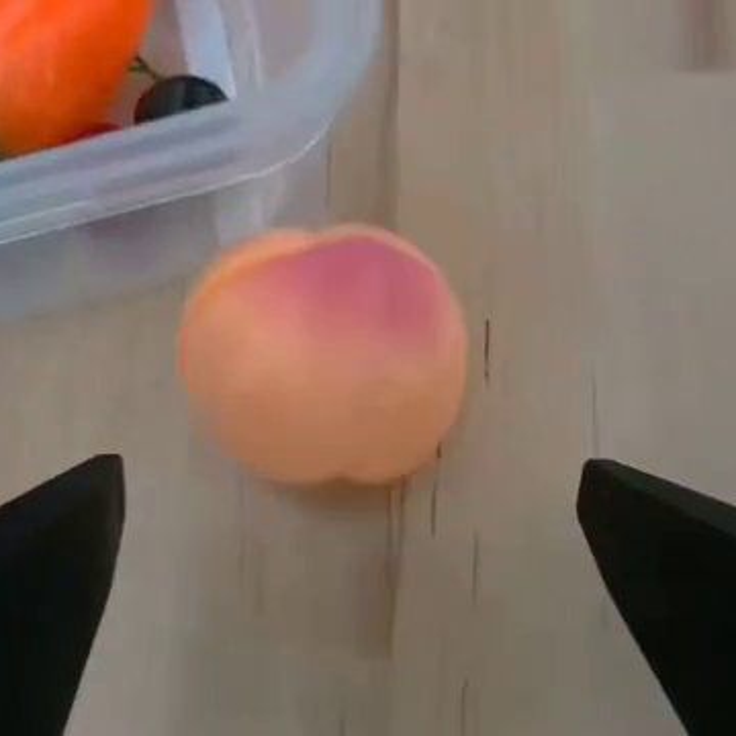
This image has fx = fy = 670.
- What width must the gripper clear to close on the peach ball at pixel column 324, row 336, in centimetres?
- about 5.1 centimetres
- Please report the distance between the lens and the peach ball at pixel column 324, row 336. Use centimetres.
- about 10.8 centimetres
